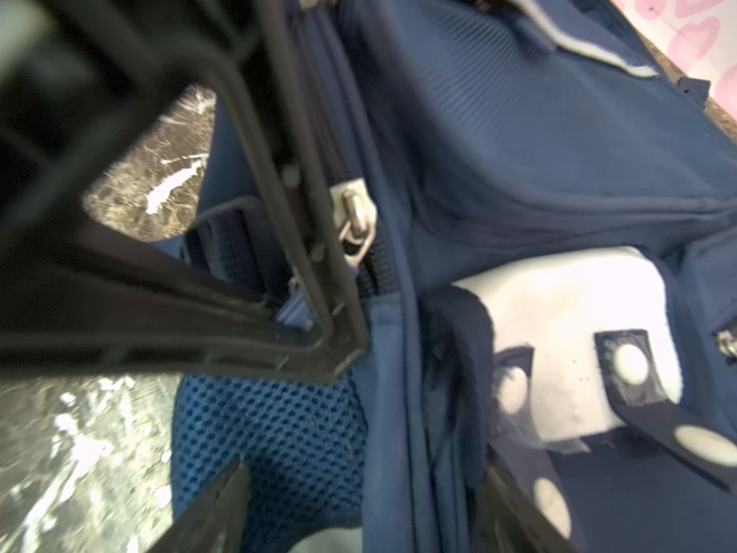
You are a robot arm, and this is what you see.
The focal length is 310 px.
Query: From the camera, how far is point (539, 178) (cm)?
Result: 9.8 cm
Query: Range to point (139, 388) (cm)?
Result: 16.2 cm
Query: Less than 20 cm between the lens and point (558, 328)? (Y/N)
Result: Y
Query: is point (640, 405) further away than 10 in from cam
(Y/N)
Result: N
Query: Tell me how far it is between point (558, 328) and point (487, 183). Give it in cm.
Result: 6.0 cm
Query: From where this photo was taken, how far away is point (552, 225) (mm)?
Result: 105 mm
